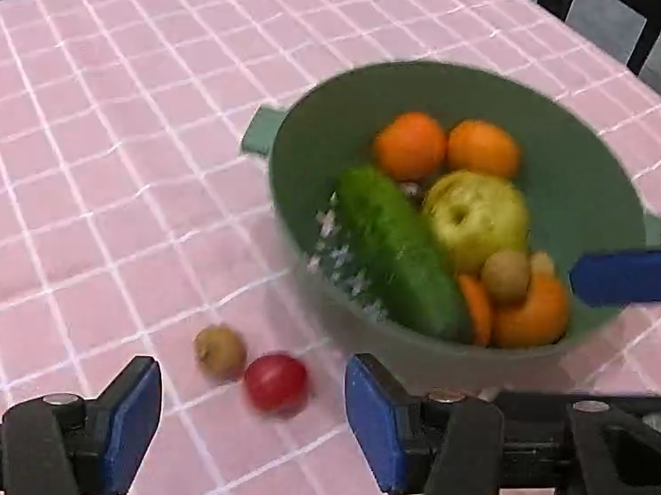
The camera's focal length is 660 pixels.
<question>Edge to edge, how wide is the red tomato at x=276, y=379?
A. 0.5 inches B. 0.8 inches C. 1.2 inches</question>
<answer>C</answer>
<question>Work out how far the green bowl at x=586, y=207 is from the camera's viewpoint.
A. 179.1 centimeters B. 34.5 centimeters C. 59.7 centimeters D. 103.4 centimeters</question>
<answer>B</answer>
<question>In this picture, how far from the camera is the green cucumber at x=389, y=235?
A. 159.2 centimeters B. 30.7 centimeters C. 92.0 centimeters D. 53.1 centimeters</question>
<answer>B</answer>
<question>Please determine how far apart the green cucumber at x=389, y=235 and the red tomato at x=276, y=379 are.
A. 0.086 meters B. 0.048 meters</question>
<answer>A</answer>
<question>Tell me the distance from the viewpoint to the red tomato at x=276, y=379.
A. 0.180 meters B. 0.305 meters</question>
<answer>B</answer>
